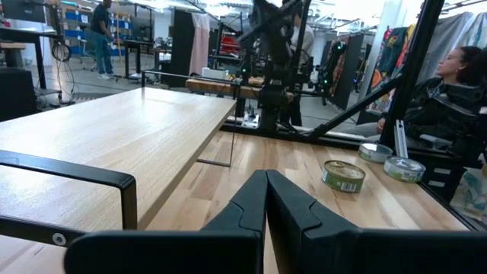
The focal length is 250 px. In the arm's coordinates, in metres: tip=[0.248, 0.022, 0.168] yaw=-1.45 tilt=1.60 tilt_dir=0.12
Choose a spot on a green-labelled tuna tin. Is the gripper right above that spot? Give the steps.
Green-labelled tuna tin: pixel (344, 176)
Spot straight below the gripper: (254, 268)
Gap right in the picture ≈ 0.207 m
Gap up in the picture ≈ 0.348 m
Picture right, in the arm's axes = (cos(yaw), sin(yaw)) = (cos(-1.45), sin(-1.45)) = (0.121, -0.993)
Picture up, in the arm's axes = (-sin(yaw), cos(yaw)) = (0.993, 0.121)
Move = gap right × picture right + gap up × picture up = 0.207 × (0.121, -0.993) + 0.348 × (0.993, 0.121) = (0.371, -0.163) m
Goal = tip + move = (0.248, 0.022) + (0.371, -0.163) = (0.619, -0.141) m
Length of the move = √(0.371² + (-0.163)²) = 0.405 m
Lined up (within 0.02 m)? 0.405 ≥ 0.02, so no
